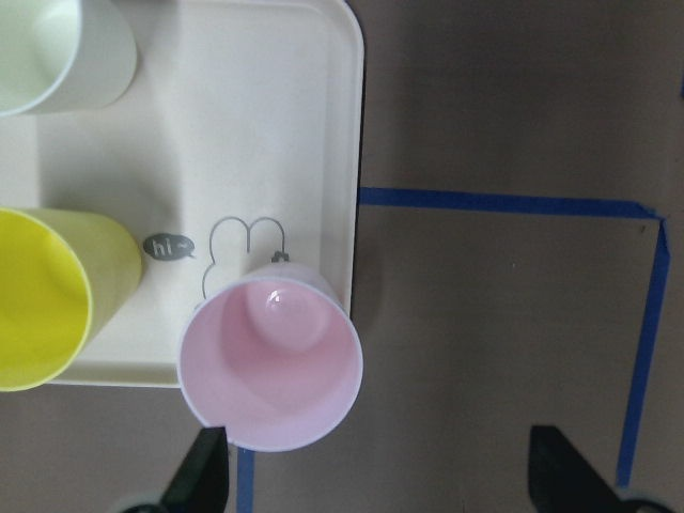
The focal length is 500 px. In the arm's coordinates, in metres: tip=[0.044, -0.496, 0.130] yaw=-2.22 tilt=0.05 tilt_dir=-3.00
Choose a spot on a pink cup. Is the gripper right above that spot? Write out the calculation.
Pink cup: pixel (271, 358)
Spot straight below the gripper: (359, 323)
Gap right in the picture ≈ -0.051 m
Gap up in the picture ≈ -0.016 m
Picture right, in the arm's axes = (cos(yaw), sin(yaw)) = (cos(-2.22), sin(-2.22)) = (-0.605, -0.797)
Picture up, in the arm's axes = (-sin(yaw), cos(yaw)) = (0.797, -0.605)
Move = gap right × picture right + gap up × picture up = -0.051 × (-0.605, -0.797) + (-0.016) × (0.797, -0.605) = (0.018, 0.050) m
Target = tip + move = (0.044, -0.496) + (0.018, 0.050) = (0.062, -0.446) m
Length of the move = √(0.018² + 0.050²) = 0.053 m
Lined up (within 0.02 m)? 0.053 ≥ 0.02, so no
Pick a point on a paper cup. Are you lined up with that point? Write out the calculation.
Paper cup: pixel (46, 296)
Spot straight below the gripper: (359, 323)
Gap right in the picture ≈ -0.167 m
Gap up in the picture ≈ 0.025 m
Picture right, in the arm's axes = (cos(yaw), sin(yaw)) = (cos(-2.22), sin(-2.22)) = (-0.605, -0.797)
Picture up, in the arm's axes = (-sin(yaw), cos(yaw)) = (0.797, -0.605)
Move = gap right × picture right + gap up × picture up = -0.167 × (-0.605, -0.797) + 0.025 × (0.797, -0.605) = (0.121, 0.118) m
Target = tip + move = (0.044, -0.496) + (0.121, 0.118) = (0.165, -0.378) m
Length of the move = √(0.121² + 0.118²) = 0.169 m
Lined up (within 0.02 m)? 0.169 ≥ 0.02, so no
